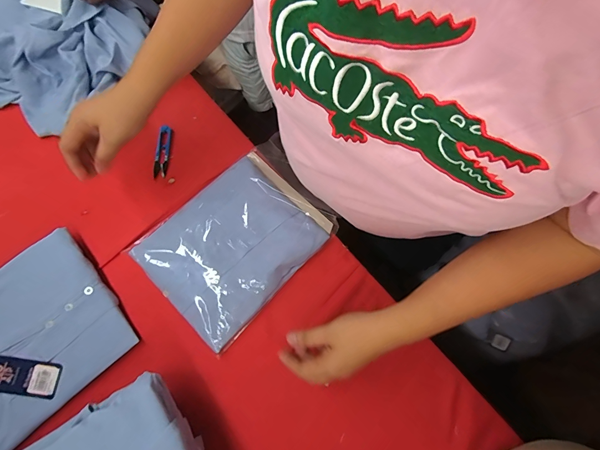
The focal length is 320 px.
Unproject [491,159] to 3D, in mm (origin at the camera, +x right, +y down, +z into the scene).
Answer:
(121, -41, 199)

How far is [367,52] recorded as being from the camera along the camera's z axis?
19.5 centimetres

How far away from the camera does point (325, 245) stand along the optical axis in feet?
1.75

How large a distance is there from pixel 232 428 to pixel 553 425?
765mm

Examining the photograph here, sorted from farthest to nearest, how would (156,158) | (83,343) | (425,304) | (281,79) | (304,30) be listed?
(156,158), (83,343), (425,304), (281,79), (304,30)

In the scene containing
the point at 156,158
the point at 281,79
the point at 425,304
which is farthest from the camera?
the point at 156,158

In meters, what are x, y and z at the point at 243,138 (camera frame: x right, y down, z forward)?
(-0.101, -0.157, 0.581)

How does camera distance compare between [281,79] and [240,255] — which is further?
[240,255]

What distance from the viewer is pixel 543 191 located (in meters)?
0.20

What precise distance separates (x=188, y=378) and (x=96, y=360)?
0.423 feet

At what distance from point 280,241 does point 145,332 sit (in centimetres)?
23.7

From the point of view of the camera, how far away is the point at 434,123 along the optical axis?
0.683ft

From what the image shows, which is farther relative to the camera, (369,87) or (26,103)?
(26,103)

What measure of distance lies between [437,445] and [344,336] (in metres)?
0.23

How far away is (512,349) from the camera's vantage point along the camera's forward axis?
78.1 centimetres

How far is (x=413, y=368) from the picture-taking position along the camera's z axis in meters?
0.49

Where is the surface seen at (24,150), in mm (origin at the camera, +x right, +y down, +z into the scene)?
(-466, -126, 549)

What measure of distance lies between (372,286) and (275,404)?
0.739ft

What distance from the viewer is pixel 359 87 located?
21.7 centimetres

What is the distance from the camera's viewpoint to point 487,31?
15.5cm

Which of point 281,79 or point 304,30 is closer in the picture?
point 304,30

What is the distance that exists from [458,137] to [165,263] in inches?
16.73

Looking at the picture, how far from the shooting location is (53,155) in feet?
1.82
